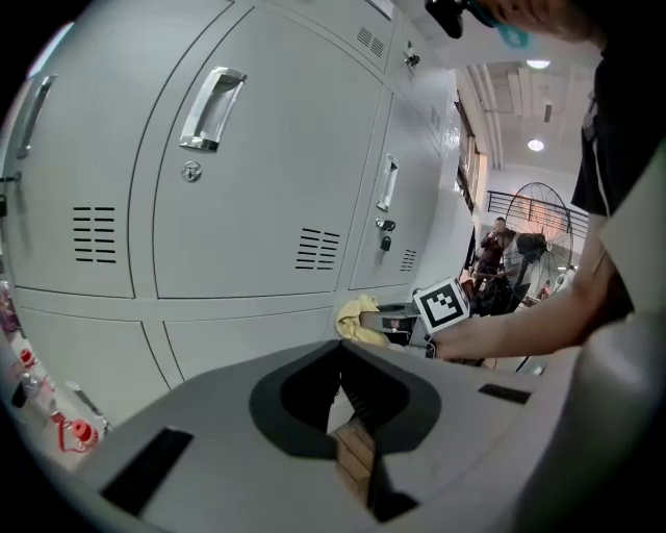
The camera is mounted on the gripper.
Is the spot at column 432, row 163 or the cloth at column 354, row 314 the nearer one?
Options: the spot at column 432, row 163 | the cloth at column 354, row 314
the cloth at column 354, row 314
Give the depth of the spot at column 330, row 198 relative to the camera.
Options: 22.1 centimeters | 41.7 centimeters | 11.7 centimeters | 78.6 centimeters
22.1 centimeters
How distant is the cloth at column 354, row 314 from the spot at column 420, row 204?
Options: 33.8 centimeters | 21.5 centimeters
33.8 centimeters
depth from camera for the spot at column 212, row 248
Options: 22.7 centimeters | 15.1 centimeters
15.1 centimeters
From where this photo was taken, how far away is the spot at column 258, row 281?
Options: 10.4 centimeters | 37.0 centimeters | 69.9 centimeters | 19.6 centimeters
19.6 centimeters
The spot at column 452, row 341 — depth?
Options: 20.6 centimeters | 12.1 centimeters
20.6 centimeters
